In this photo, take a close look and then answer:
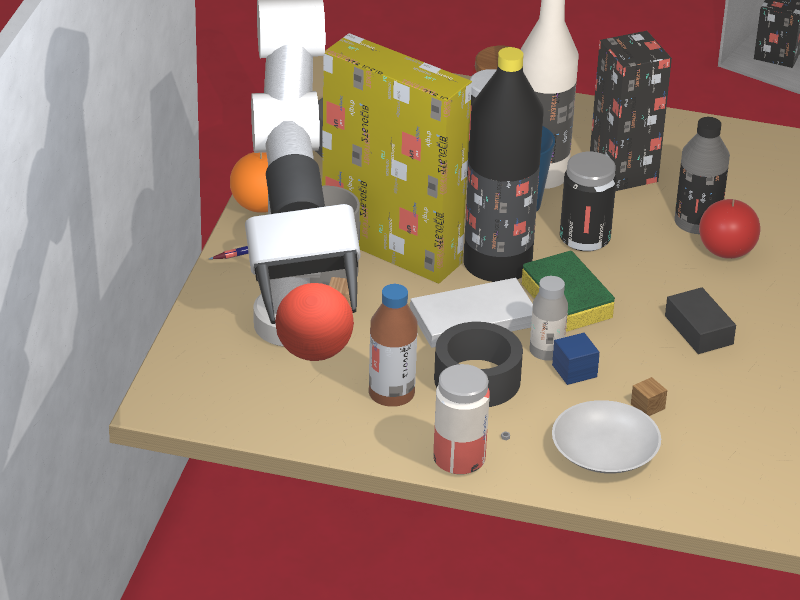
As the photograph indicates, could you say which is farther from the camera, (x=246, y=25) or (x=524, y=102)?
(x=246, y=25)

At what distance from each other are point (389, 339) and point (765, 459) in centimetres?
45.7

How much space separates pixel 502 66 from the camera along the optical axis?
119.00 inches

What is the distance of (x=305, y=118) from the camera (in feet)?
9.101

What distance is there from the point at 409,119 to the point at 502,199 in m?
0.155

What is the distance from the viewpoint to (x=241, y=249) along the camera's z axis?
320.4 centimetres

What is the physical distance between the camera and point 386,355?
9.637 feet

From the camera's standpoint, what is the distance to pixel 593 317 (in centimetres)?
311.0

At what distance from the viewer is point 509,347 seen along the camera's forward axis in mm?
3009

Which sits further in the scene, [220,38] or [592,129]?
[220,38]

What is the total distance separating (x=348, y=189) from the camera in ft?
10.438

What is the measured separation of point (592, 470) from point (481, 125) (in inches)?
18.05

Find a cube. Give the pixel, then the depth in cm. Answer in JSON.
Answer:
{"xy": [649, 396], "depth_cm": 296.6}

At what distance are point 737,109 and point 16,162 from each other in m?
2.192

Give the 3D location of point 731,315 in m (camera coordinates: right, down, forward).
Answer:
(0.412, 0.019, 3.140)

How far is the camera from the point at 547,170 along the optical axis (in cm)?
326.5

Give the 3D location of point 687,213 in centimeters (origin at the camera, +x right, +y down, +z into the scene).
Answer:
(37.1, -11.2, 326.0)

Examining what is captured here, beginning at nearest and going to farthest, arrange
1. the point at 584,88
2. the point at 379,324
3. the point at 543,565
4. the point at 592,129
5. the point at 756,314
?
the point at 379,324
the point at 756,314
the point at 592,129
the point at 543,565
the point at 584,88
